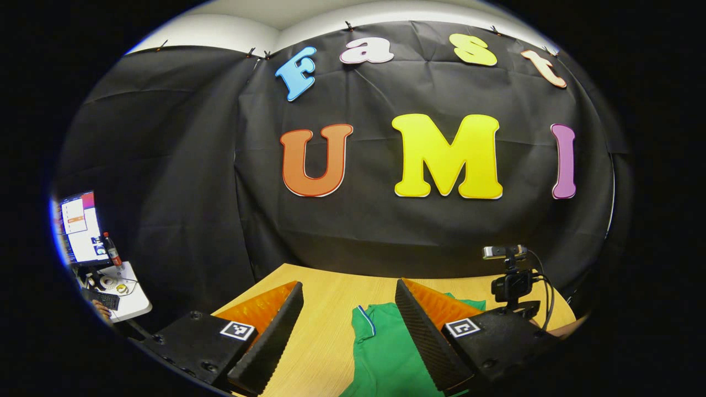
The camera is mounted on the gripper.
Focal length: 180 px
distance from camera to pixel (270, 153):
60.5 cm
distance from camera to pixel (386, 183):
50.3 cm
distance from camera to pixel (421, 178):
46.6 cm
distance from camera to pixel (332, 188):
55.2 cm
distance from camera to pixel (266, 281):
48.5 cm
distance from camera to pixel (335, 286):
49.5 cm
